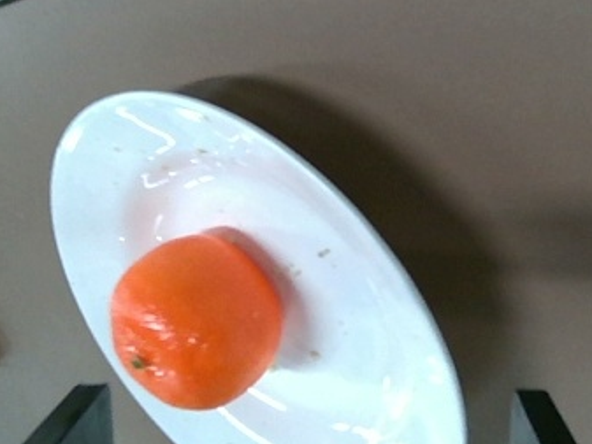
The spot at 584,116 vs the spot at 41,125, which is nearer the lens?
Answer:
The spot at 584,116
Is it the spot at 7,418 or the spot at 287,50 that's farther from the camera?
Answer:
The spot at 7,418
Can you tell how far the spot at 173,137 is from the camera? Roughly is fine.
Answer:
10 in
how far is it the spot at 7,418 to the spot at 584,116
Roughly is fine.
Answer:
24 in
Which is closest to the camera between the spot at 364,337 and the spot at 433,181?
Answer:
The spot at 433,181
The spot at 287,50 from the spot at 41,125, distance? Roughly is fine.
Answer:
7 in
